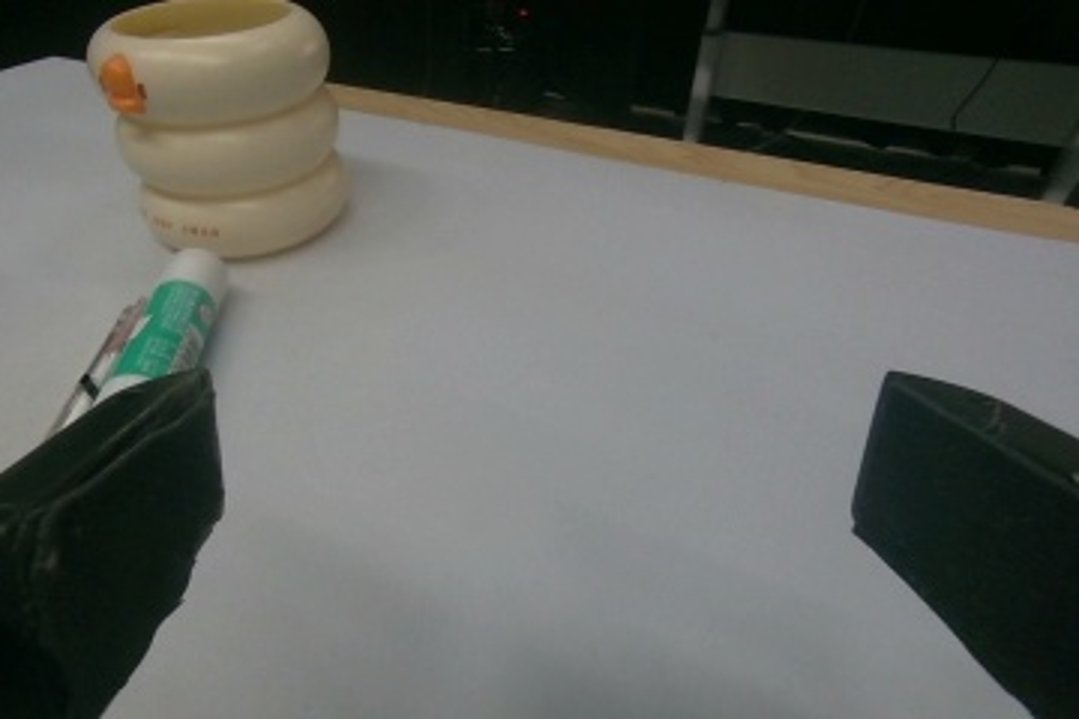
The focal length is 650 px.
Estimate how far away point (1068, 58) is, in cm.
126.6
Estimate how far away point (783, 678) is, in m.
0.162
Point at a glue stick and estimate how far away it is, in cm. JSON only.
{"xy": [187, 301], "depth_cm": 25.1}
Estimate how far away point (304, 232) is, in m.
0.316
